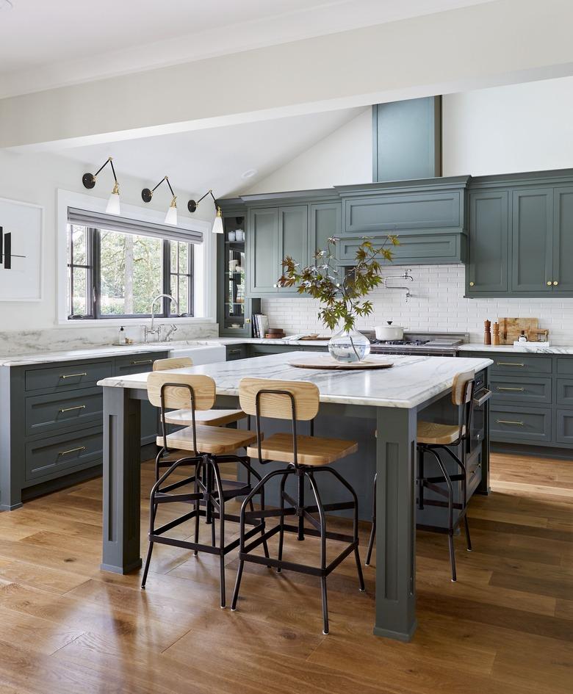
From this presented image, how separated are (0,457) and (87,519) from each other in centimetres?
76

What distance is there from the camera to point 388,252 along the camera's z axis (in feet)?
11.5

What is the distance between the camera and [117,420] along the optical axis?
303cm

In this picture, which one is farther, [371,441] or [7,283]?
[7,283]

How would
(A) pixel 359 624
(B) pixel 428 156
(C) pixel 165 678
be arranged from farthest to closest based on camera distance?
(B) pixel 428 156 → (A) pixel 359 624 → (C) pixel 165 678

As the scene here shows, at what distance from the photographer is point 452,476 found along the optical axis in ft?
10.8

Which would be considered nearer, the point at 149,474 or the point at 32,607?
the point at 32,607

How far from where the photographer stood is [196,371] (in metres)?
3.38

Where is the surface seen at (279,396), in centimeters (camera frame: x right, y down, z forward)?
(-3, 21, 263)

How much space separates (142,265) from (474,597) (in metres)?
4.59

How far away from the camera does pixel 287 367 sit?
11.8ft

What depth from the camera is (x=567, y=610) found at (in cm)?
270

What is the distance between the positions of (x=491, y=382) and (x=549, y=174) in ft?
6.45

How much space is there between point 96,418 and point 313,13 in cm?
317

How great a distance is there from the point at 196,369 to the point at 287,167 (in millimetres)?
4292

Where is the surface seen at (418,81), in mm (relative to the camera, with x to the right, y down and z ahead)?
(723, -1454, 3410)

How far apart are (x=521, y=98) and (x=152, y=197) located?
3.73 meters

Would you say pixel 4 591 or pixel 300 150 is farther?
pixel 300 150

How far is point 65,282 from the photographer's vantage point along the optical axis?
5168 mm

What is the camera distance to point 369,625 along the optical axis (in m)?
2.55

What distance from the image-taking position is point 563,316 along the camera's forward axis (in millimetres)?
6012

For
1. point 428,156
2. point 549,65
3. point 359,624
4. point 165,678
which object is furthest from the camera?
point 428,156

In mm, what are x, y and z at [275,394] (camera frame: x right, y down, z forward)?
(-48, 200, 2641)
